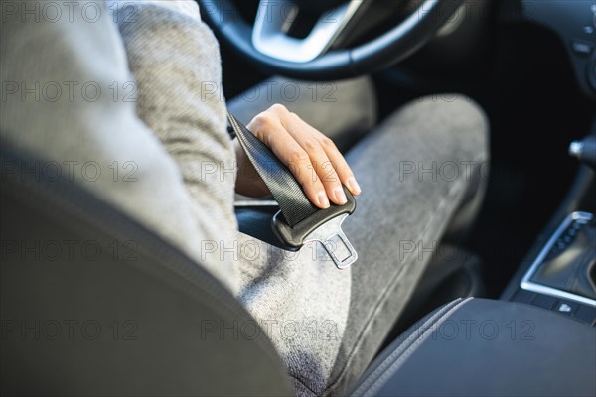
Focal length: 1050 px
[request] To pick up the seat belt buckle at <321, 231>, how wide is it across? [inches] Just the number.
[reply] 2.6
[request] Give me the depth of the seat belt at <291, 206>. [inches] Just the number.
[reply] 36.3
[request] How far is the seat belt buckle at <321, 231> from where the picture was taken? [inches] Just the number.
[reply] 36.9
